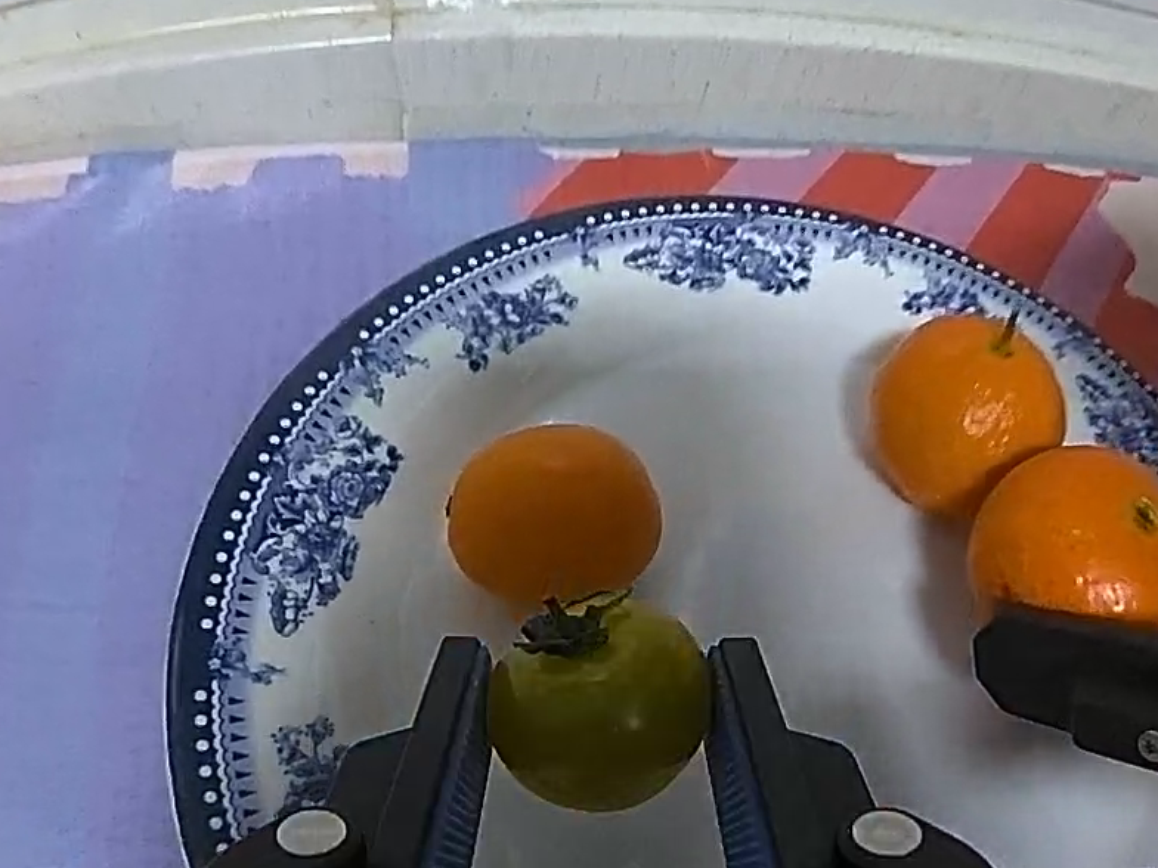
<question>Using a heat-style depth colormap where near is light and far is dark, would the greenish tomato at (603,700) or the orange at (963,400) be the lighter patch? Pick the orange at (963,400) or the greenish tomato at (603,700).
A. the orange B. the greenish tomato</question>
<answer>B.</answer>
<question>To carry the greenish tomato at (603,700) over to the orange at (963,400), should the arm head toward the left side of the frame?
A. no B. yes</question>
<answer>A.</answer>
<question>To tow the orange at (963,400) closer to the centre of the photo, which side of it should the rope be tied to, left or right?
A. left B. right</question>
<answer>A.</answer>
